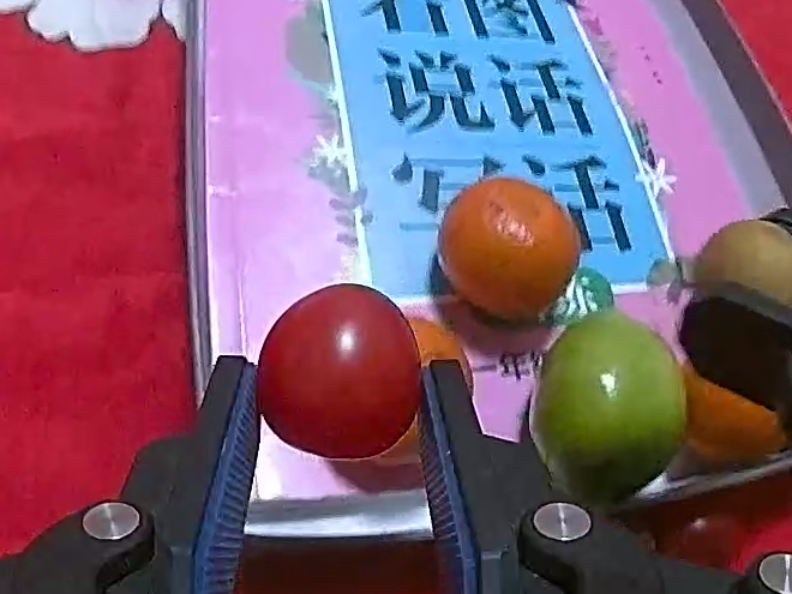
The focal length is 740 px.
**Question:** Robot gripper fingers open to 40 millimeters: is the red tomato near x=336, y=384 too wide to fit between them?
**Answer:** No

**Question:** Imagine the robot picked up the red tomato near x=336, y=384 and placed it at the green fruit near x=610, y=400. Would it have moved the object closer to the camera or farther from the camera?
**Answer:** farther

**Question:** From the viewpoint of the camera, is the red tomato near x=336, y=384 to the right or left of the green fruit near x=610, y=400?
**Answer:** left

